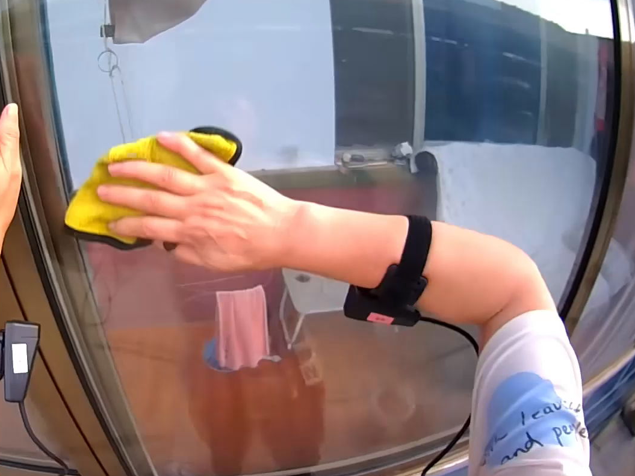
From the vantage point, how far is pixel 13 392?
199mm

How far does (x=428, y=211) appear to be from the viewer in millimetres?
1769

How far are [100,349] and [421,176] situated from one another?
1632 mm

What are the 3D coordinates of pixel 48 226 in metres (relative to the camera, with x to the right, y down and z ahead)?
(-0.261, -0.012, 0.295)

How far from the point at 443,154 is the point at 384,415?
1.221 meters

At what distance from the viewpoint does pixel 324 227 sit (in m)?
0.291

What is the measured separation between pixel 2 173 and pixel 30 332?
0.429ft

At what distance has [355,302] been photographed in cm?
33.7

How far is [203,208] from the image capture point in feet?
0.930

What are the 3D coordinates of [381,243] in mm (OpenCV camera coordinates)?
(50, 4, 288)

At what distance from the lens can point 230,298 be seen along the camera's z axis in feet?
4.106

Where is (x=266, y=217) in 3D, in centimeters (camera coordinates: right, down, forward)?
(-4.0, -1.6, 29.2)

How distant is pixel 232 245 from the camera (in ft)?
0.959

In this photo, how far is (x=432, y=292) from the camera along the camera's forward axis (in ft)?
0.942

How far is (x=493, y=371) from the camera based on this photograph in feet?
0.795

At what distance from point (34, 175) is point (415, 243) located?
1.122 feet

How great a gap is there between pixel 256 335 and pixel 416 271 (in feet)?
3.839
